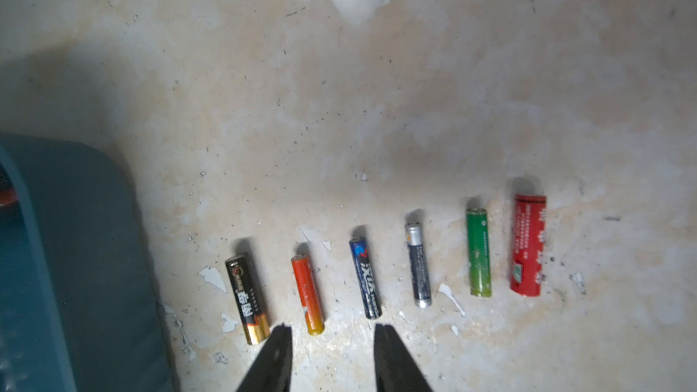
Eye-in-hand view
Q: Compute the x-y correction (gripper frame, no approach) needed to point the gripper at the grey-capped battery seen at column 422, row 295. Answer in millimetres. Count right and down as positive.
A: 50, 31
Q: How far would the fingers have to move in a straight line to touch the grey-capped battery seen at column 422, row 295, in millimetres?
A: 76
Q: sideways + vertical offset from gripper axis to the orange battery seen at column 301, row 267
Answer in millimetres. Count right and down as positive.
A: -16, 25
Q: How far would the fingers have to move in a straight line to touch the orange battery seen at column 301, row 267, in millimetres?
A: 69
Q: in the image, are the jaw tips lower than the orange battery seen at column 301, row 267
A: yes
